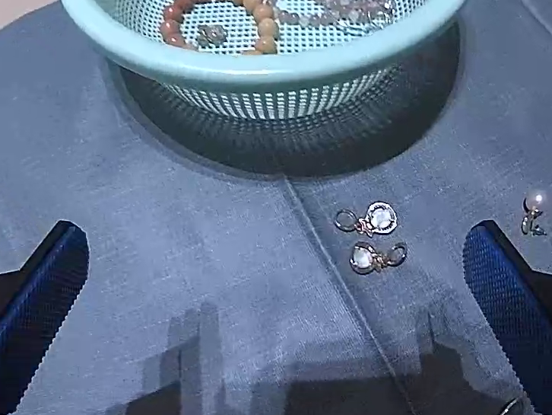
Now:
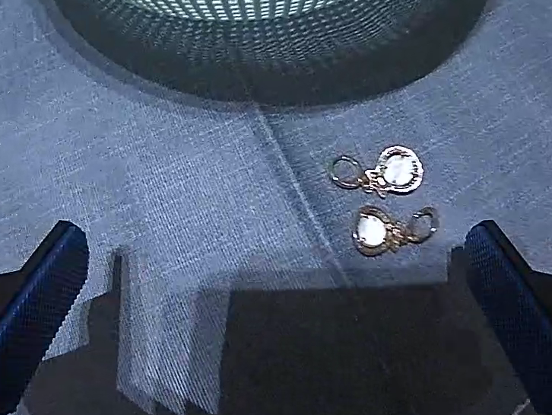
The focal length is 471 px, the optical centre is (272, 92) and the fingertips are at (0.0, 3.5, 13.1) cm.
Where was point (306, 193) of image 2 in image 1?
[320, 235]
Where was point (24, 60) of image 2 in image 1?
[113, 142]
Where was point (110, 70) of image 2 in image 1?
[180, 151]
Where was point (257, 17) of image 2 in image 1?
[284, 117]
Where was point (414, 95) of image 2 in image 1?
[393, 167]
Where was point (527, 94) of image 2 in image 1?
[475, 162]
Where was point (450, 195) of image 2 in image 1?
[416, 234]
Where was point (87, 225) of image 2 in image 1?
[169, 258]
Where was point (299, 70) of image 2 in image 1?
[313, 151]
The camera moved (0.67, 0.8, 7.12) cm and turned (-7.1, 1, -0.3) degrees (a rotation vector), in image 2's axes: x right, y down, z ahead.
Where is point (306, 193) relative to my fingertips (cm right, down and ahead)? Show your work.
Match in image 1: (320, 235)
Lens distortion: too large to triangulate
Depth by eye ≈ 13.5 cm
Right of the camera = (x - centre x) × depth / focal length = (306 - 272) × 13.5 / 471 = 1.0 cm
Down from the camera = (y - centre y) × depth / focal length = (193 - 92) × 13.5 / 471 = 2.9 cm
Offset = (right, down, depth) - fingertips = (1.0, 2.9, 13.5) - (0.0, 3.5, 13.1) = (1.0, -0.6, 0.4) cm
Between the fingers? maybe
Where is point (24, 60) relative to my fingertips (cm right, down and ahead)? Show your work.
Match in image 1: (113, 142)
Lens distortion: too large to triangulate
Depth by eye ≈ 15.7 cm
Right of the camera ≈ -9.2 cm
Down from the camera ≈ -1.2 cm
Offset = (right, down, depth) - fingertips = (-9.2, -1.2, 15.7) - (0.0, 3.5, 13.1) = (-9.2, -4.7, 2.6) cm
Between the fingers? no
